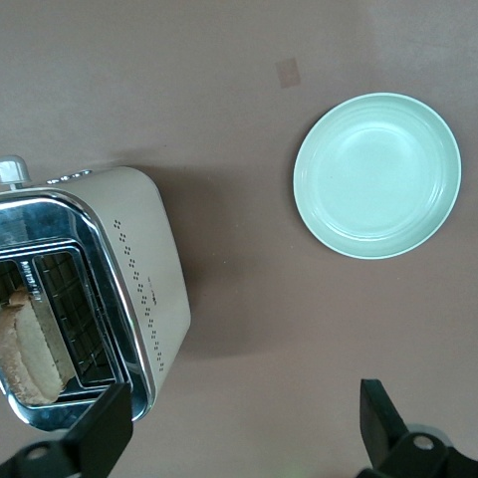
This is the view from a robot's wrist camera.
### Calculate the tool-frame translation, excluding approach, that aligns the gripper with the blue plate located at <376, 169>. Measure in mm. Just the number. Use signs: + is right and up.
[138, 125]

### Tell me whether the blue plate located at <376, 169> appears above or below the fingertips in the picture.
above

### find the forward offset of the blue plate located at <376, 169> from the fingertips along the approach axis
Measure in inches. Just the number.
12.7

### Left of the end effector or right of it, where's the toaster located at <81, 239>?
left

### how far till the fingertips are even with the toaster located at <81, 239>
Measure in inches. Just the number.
6.5

